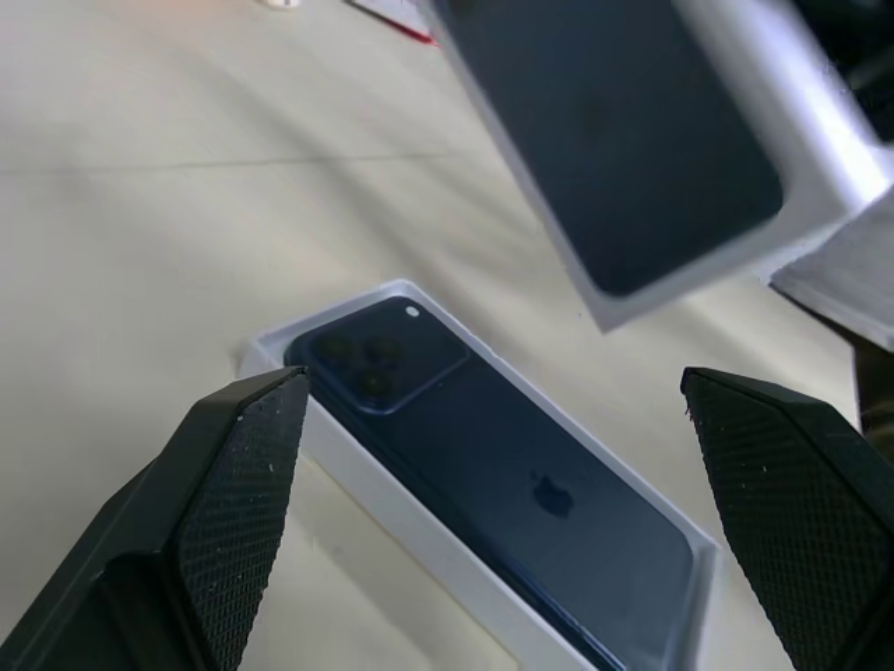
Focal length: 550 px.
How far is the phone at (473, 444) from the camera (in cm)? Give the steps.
Physical span ≈ 15.7 cm
Edges: (338, 318), (682, 639)
Apparent span = √((682 - 338)² + (639 - 318)²) = 471 px
Depth = focal length · physical span / apparent span = 550 · 15.7 / 471 = 18.3 cm
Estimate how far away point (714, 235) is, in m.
0.13
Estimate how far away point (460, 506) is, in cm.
16.7
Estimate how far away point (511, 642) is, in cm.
15.8
